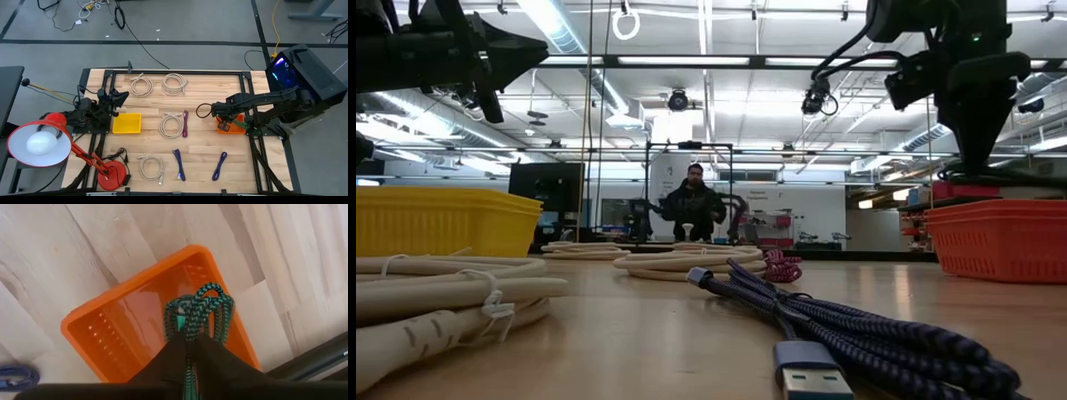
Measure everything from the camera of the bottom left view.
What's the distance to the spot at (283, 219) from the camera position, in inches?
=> Approx. 8.2 inches
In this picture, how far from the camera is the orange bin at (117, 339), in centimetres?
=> Approx. 19.5 centimetres
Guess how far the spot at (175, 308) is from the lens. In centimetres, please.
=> Approx. 11.5 centimetres
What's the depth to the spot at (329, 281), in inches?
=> Approx. 9.3 inches
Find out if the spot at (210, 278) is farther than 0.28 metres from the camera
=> Nope
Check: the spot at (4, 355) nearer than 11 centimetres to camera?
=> Nope
